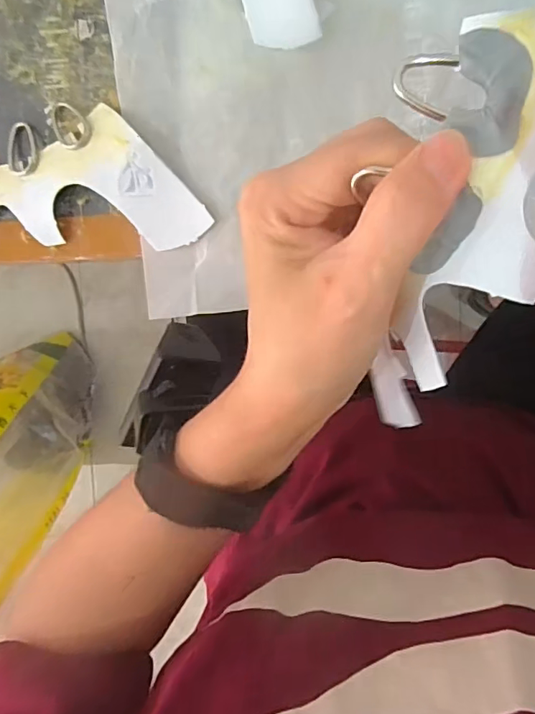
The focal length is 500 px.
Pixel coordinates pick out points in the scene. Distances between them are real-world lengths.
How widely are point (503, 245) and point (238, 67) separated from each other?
0.198 metres

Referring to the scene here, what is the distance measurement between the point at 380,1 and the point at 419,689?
31.9cm

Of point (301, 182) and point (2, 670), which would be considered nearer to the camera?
point (301, 182)

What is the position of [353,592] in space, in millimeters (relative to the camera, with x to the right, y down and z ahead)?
(41, 107, 239)

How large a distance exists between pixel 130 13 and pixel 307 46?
0.105 metres

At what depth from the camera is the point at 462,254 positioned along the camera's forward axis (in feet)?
0.517

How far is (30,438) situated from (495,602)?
0.949 m

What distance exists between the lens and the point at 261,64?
27.1 centimetres

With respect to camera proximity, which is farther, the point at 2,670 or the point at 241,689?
the point at 2,670

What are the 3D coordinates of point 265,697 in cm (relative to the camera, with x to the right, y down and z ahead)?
(0.0, 12.4, 19.6)

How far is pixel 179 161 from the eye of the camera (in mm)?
281

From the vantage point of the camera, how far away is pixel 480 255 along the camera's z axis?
6.13 inches

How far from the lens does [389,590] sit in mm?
237

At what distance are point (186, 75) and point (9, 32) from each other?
113mm

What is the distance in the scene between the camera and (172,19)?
10.99 inches

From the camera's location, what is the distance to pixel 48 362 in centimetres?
107.1

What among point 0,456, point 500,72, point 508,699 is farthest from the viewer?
point 0,456

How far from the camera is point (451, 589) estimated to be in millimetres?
230

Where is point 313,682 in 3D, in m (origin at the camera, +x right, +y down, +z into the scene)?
(0.019, 0.122, 0.200)

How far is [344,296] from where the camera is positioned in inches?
5.79

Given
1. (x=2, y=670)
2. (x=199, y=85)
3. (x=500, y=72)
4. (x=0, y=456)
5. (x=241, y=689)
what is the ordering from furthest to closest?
(x=0, y=456) → (x=199, y=85) → (x=2, y=670) → (x=241, y=689) → (x=500, y=72)

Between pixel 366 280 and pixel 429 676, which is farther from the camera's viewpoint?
pixel 429 676

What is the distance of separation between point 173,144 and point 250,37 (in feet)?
0.241
